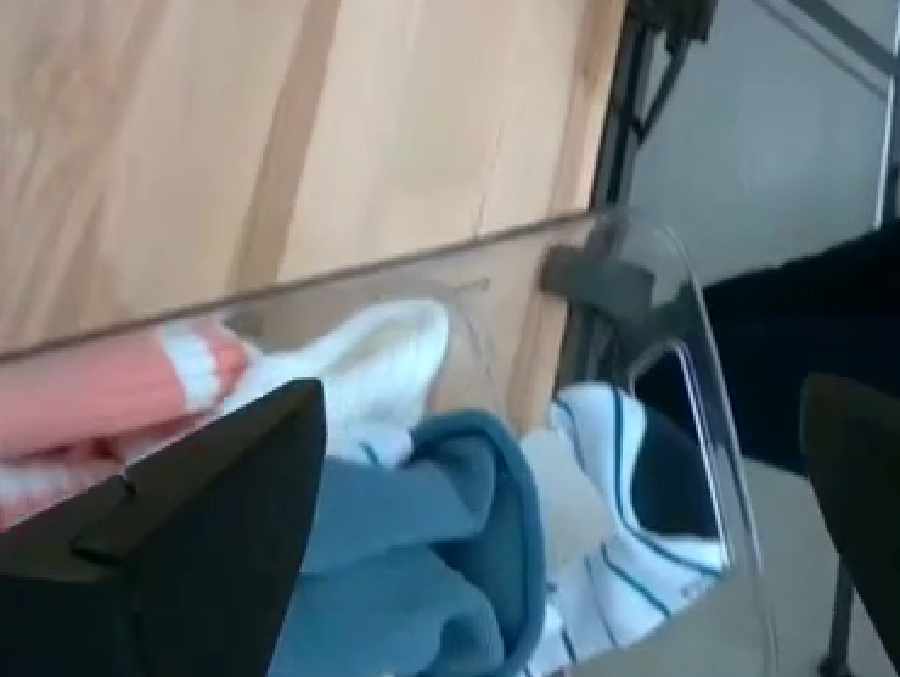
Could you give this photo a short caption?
A robot gripper reaches toward a clear container of socks and other fabric items beside a wooden table.
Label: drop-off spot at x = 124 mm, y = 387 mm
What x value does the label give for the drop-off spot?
The label gives an x value of 124 mm.
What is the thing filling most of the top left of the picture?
It is a light wooden surface, like a tabletop, with visible grain.
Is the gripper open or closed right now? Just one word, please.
Open
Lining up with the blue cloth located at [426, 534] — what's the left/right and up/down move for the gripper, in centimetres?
Move 2.8cm left and 6.5cm down to align with the blue cloth located at [426, 534].
